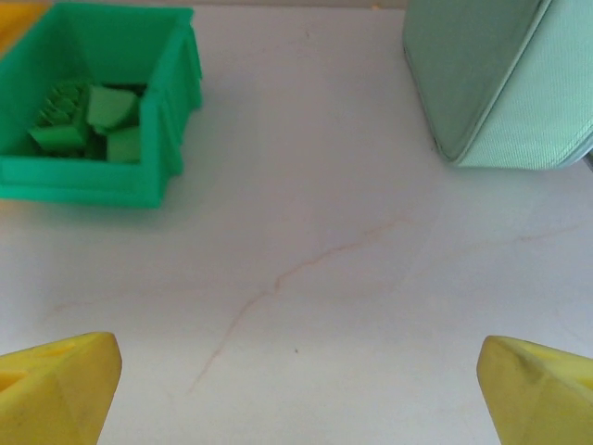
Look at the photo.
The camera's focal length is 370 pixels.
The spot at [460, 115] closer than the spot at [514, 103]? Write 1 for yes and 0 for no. 0
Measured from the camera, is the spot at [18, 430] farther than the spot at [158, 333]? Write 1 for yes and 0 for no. 0
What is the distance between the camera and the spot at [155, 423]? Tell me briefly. I'd estimate 19.2 centimeters.
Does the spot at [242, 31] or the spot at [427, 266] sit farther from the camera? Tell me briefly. Looks like the spot at [242, 31].
